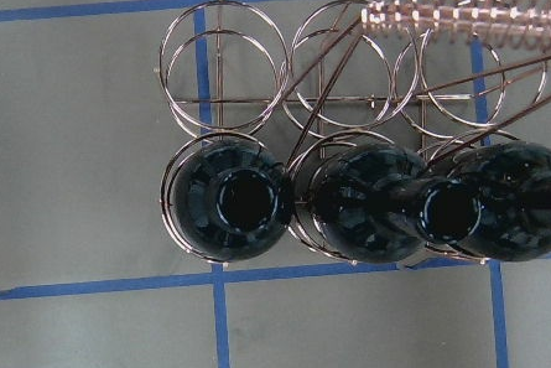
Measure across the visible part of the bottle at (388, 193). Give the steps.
Physical size ~ 6.8 cm
Endpoints: (373, 143), (408, 254)
Size in pixels = sqrt((408 - 373)**2 + (254 - 143)**2) = 116 px
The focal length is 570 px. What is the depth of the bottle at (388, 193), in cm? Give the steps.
Distance = focal length * physical size / size in pixels = 570 * 6.8 / 116 = 33.4 cm
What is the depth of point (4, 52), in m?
0.493
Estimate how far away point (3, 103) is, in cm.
49.3
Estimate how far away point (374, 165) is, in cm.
32.6
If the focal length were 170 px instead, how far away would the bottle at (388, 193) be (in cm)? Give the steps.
Distance = focal length * physical size / size in pixels = 170 * 6.8 / 116 = 10.0 cm
